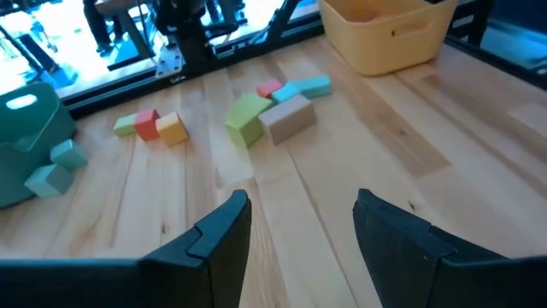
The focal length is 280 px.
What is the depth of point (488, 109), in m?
0.290
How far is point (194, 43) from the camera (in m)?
0.484
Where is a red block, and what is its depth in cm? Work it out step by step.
Location: (145, 122)
Edges: (146, 110), (147, 139)
Span in the image = √((147 - 146)² + (139 - 110)²) = 29 px
True span ≈ 4.1 cm
Distance = focal length · true span / span in the image = 280 · 4.1 / 29 = 39.6 cm
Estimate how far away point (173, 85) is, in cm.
51.4
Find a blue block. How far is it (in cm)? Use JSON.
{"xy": [314, 86], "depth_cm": 37.2}
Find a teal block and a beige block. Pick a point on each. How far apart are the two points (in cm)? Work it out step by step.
Teal block: at (48, 183), depth ≈ 33.9 cm
Beige block: at (287, 118), depth ≈ 31.5 cm
Gap in the image plane ≈ 30.5 cm
Depth gap = 33.9 - 31.5 = 2.4 cm
Total distance = √(gap in the image plane² + depth gap²) = √(30.5² + 2.4²) = 30.6 cm
